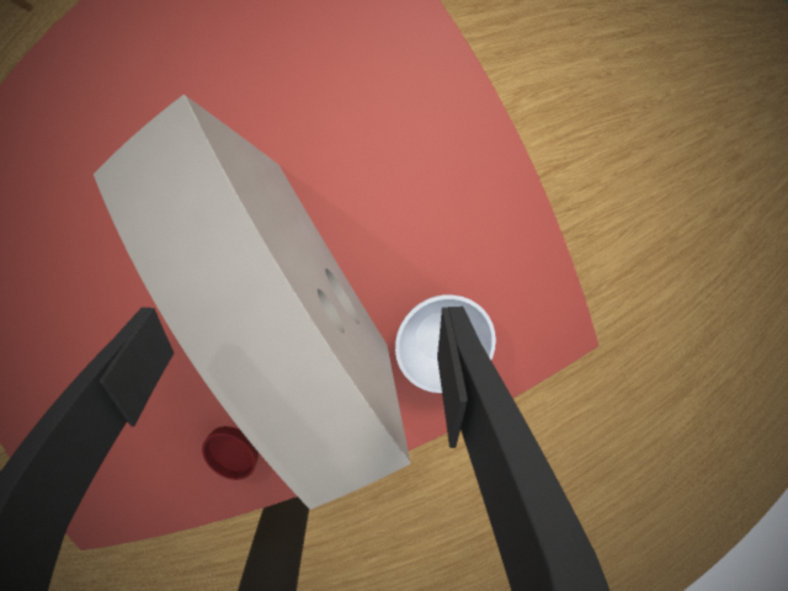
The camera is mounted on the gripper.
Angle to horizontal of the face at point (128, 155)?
0 deg
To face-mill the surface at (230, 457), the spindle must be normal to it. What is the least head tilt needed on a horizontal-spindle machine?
90 deg
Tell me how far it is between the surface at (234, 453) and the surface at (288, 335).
27.0 cm
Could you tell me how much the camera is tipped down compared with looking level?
79 deg
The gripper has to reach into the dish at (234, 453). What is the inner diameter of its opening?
5.3 cm
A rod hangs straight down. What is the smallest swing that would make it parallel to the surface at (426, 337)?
90 deg
